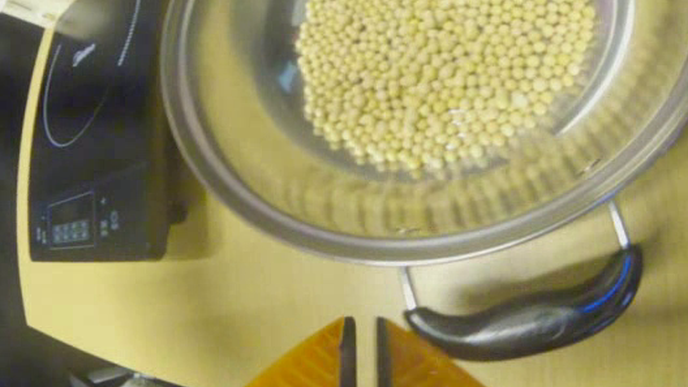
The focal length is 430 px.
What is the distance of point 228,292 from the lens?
27.5 centimetres

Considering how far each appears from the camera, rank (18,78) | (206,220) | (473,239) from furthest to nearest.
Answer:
(18,78) > (206,220) > (473,239)

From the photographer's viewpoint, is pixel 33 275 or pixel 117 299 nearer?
pixel 117 299

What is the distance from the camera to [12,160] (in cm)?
66.0

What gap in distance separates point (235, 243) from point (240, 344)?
0.081 meters

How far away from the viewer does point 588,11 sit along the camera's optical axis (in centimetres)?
16.7

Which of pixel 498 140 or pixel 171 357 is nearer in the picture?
pixel 498 140

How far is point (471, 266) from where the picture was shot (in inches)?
7.82

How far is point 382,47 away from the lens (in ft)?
0.752

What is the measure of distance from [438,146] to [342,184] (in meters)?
0.054

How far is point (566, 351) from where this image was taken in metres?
0.165

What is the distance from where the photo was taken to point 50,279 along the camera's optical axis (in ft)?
1.480

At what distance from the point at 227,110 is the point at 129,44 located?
15.0 cm

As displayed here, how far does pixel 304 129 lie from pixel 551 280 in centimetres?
16.5

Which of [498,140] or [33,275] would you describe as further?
[33,275]

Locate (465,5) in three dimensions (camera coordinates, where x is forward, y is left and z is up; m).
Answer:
(0.207, -0.068, 0.119)

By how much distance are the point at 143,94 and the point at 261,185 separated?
143mm

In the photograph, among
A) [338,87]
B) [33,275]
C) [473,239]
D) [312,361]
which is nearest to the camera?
[312,361]

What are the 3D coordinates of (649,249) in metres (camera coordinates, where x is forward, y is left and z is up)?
(0.150, -0.136, -0.032)

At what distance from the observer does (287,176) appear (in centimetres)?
21.3

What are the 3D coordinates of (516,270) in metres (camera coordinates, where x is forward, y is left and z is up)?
(0.187, -0.082, -0.044)

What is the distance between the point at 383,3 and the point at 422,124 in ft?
0.309

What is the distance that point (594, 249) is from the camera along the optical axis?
167 millimetres
